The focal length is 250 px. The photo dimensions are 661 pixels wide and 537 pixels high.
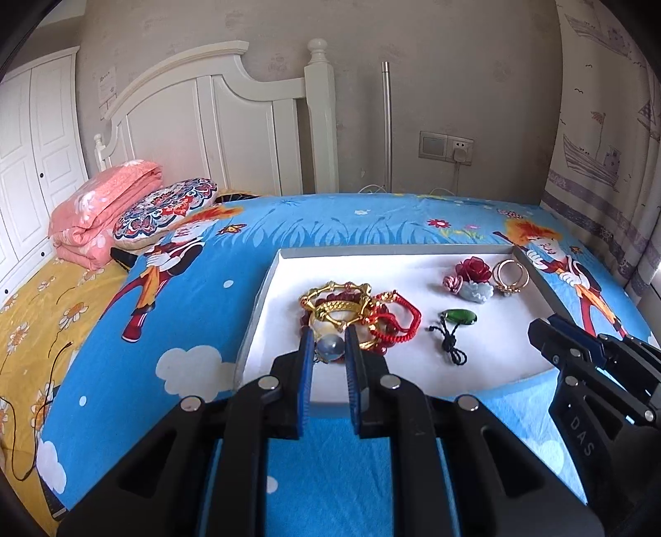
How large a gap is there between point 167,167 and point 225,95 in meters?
0.475

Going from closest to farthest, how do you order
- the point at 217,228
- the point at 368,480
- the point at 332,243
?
the point at 368,480 < the point at 332,243 < the point at 217,228

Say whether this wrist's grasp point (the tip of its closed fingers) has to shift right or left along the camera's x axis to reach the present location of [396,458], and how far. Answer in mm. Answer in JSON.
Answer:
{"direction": "right", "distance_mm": 16}

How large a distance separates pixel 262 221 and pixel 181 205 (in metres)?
0.358

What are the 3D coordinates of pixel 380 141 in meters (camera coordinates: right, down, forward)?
(0.163, -0.416, 0.731)

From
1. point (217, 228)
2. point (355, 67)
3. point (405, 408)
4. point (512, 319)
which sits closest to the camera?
point (405, 408)

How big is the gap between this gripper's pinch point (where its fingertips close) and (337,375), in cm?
7.0

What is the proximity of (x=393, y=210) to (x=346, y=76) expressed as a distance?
0.552 metres

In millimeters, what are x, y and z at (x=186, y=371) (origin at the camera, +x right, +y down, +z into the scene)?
(-128, 89, 189)

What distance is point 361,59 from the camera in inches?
22.85

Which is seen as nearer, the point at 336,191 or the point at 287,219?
the point at 287,219

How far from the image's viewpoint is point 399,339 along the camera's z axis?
7.43 inches

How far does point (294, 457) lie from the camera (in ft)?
0.443

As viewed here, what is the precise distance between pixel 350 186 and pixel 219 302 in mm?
701

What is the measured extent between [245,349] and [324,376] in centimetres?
6.3

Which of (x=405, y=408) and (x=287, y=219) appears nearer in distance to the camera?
(x=405, y=408)

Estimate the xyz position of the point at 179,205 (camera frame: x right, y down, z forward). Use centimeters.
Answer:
(-40.7, -17.8, 58.9)

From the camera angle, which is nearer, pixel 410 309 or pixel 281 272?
pixel 410 309

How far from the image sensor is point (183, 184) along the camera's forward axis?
704 millimetres

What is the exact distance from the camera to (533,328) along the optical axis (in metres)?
0.132

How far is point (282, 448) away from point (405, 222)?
34.9 centimetres

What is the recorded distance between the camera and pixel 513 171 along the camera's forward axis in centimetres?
63.8

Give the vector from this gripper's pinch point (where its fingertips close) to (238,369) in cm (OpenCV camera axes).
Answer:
(-6.1, 3.2, 2.6)

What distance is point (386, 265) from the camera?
27.5 cm

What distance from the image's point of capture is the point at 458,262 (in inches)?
10.75

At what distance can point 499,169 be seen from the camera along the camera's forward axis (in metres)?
0.654

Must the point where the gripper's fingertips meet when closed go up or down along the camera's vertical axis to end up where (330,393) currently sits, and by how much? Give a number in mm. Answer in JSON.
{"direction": "down", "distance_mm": 54}
